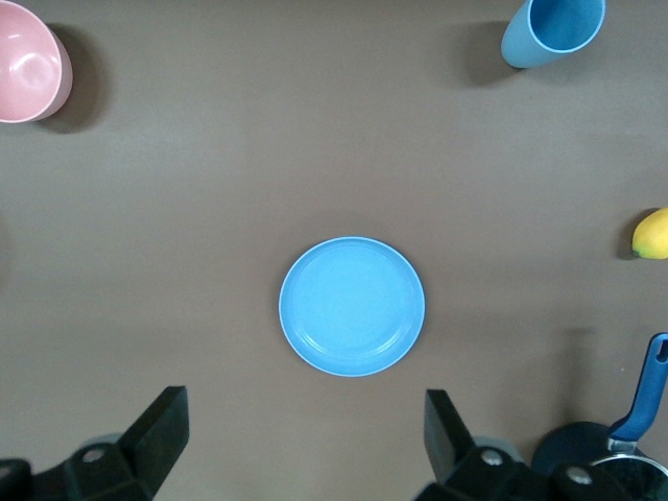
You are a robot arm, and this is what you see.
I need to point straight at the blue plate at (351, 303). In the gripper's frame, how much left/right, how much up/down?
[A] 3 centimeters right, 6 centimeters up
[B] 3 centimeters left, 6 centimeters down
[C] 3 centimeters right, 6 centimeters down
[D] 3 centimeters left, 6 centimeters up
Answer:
C
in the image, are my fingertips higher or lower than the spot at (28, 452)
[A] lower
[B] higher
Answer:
B
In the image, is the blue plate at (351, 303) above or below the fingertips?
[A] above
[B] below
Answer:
A
